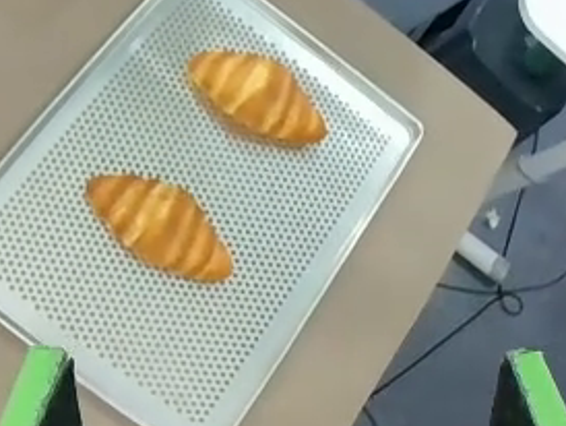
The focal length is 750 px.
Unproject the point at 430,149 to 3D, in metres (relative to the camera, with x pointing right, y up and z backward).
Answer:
(0.156, 0.065, -0.778)

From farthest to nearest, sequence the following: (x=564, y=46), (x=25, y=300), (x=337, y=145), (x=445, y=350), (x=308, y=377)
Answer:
(x=445, y=350) → (x=564, y=46) → (x=337, y=145) → (x=308, y=377) → (x=25, y=300)

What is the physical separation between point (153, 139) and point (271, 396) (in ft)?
0.858

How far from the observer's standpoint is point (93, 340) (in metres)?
0.640

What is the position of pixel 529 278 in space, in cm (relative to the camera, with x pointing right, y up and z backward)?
(62.5, -17.3, -183.3)

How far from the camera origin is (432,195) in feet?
2.520

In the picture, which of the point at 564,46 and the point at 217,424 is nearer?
the point at 217,424

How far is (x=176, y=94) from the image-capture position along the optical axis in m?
0.706

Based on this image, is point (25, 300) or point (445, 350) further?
point (445, 350)

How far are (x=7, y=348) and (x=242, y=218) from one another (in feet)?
0.811

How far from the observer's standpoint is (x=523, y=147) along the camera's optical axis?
6.019 feet

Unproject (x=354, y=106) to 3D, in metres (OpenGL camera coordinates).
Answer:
(0.073, 0.109, -0.760)

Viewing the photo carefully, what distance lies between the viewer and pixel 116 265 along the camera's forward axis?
2.161 feet

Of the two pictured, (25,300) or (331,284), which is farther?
(331,284)

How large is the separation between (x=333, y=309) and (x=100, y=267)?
222 mm

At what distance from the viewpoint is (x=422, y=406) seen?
1685mm

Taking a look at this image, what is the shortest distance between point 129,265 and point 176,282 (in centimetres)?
4.5

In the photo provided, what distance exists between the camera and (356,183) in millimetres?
743

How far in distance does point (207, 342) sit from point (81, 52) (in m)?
0.296

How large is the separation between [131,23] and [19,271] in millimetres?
259

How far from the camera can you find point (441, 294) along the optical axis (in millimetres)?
1758

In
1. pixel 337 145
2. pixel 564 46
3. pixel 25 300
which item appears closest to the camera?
pixel 25 300

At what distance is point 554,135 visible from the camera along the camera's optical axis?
1928 mm
